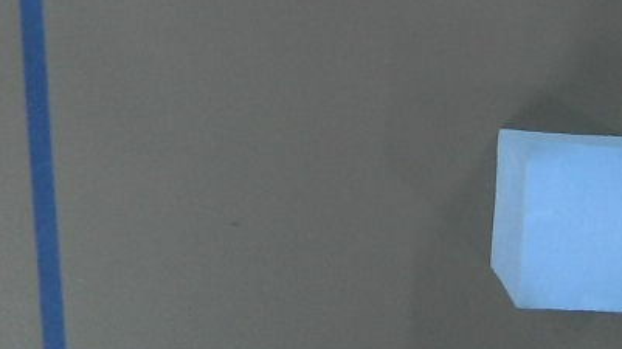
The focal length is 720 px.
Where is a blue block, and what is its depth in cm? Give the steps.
Pixel: (587, 219)
Edges: (582, 308), (594, 135)
Apparent size = √((594 - 582)² + (308 - 135)²) = 173 px
True size ≈ 6.3 cm
Distance = focal length · true size / apparent size = 720 · 6.3 / 173 = 26.2 cm
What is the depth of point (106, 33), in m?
0.326
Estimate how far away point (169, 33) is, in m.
0.326
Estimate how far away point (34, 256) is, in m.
0.328
